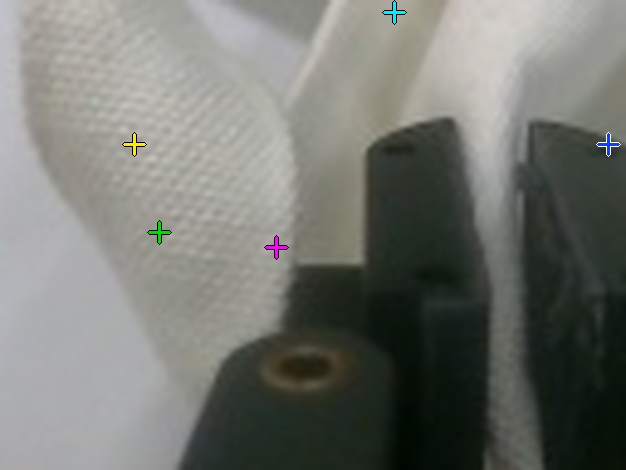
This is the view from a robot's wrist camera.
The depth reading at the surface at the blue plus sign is 0.108 m.
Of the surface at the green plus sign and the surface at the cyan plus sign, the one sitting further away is the surface at the cyan plus sign.
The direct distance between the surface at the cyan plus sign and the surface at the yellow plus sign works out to 0.038 m.
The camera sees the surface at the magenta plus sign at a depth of 0.105 m.
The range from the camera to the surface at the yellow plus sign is 0.103 m.
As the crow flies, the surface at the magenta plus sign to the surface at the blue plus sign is 0.036 m.
